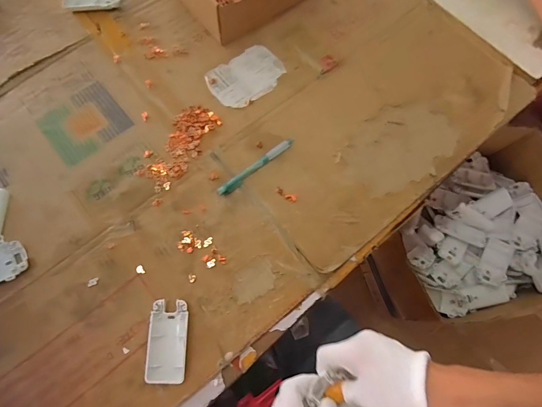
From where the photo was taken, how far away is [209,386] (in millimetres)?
387

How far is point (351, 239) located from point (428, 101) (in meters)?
0.259

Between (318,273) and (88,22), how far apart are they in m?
0.532

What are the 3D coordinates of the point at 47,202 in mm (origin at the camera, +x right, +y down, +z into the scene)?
(-306, -1, 448)

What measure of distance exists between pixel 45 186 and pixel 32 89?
0.167 m

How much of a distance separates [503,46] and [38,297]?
2.553 ft

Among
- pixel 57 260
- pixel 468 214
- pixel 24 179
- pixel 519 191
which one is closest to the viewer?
pixel 57 260

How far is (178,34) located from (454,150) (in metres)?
0.458

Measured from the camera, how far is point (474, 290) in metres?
0.657

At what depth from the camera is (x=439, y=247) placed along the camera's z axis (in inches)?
26.76

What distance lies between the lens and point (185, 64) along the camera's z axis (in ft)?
1.788

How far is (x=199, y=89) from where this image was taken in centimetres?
52.9

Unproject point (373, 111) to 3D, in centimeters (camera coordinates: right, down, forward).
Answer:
(15.1, -13.4, 53.6)

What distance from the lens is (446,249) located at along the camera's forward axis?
66.6cm

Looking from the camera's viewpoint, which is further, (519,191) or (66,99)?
(519,191)

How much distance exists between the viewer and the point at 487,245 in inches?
26.69

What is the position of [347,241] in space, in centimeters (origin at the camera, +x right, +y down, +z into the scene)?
(10.0, 5.1, 45.5)

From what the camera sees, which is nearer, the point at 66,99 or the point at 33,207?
the point at 33,207

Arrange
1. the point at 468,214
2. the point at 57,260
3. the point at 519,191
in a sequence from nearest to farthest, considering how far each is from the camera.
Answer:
the point at 57,260
the point at 468,214
the point at 519,191

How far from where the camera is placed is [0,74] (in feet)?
1.719

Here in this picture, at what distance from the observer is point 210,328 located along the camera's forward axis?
0.409 m

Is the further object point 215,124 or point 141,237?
point 215,124

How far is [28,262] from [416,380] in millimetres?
462
